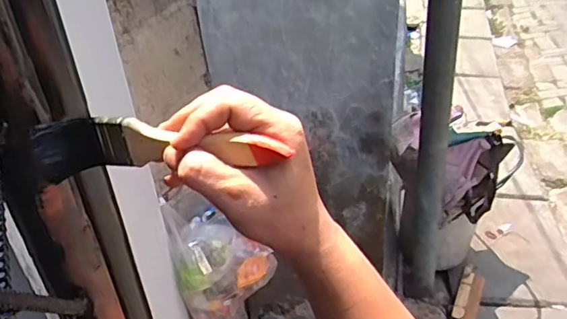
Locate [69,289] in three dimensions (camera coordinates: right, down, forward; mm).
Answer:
(-169, 103, 413)

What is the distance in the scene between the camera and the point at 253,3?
1.121 meters

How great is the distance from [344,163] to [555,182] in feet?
5.421

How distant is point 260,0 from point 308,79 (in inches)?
8.18

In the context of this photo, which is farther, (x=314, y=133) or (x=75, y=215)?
(x=314, y=133)

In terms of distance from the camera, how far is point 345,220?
4.863ft

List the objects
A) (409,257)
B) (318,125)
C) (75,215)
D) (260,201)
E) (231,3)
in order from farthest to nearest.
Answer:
(409,257) → (318,125) → (231,3) → (75,215) → (260,201)

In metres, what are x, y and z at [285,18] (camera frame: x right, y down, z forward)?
(0.004, -0.307, 1.136)

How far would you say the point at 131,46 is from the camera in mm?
938

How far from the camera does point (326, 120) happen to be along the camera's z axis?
4.175 feet

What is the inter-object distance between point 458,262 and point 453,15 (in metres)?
0.969

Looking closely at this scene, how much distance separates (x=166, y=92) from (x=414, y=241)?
117.7cm

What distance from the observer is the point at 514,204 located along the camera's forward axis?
231.5cm

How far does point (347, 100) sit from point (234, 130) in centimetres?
94.7

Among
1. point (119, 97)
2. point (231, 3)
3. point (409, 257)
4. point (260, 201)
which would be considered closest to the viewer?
point (260, 201)

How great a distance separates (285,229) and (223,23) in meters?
0.898

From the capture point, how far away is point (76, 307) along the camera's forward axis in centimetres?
41.9

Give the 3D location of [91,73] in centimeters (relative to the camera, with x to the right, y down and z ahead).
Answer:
(-30.0, -13.5, 81.3)

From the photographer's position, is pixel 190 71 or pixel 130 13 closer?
pixel 130 13

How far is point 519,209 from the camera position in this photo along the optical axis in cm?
228.5

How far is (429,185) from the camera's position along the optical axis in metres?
1.662

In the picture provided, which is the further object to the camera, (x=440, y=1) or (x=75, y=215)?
(x=440, y=1)

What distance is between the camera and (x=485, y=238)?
2.111 meters
